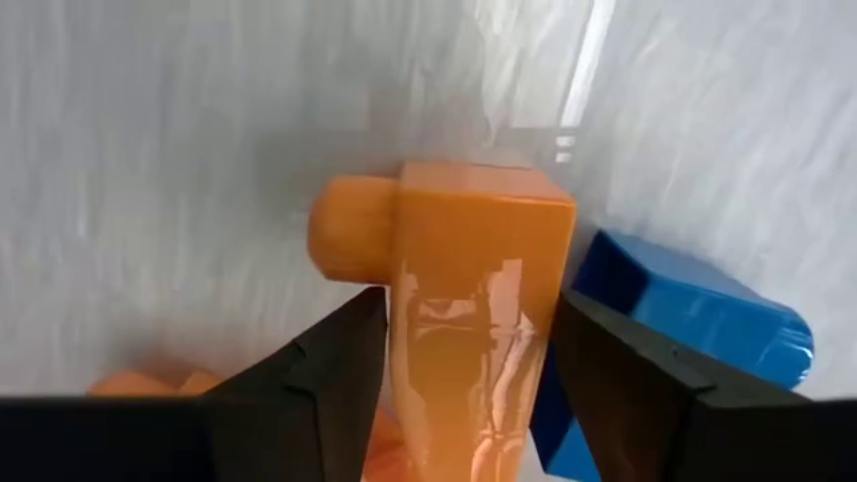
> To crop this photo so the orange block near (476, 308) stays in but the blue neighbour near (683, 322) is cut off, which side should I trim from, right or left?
right
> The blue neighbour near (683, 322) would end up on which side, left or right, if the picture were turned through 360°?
right
